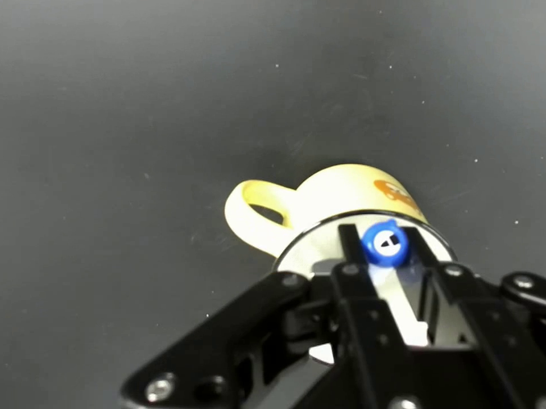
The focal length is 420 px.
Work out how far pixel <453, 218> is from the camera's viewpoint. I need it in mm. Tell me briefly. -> The z-distance from the camera to pixel <453, 218> is 276 millimeters.
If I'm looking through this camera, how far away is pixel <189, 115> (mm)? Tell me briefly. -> From the lens, pixel <189, 115> is about 260 millimeters away.
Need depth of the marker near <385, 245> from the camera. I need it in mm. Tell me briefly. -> From the lens, the marker near <385, 245> is about 154 millimeters away.
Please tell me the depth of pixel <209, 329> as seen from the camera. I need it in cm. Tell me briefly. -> From the viewpoint of this photo, pixel <209, 329> is 10.1 centimeters away.
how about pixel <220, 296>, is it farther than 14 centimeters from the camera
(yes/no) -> Yes
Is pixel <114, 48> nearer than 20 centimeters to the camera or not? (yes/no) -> No
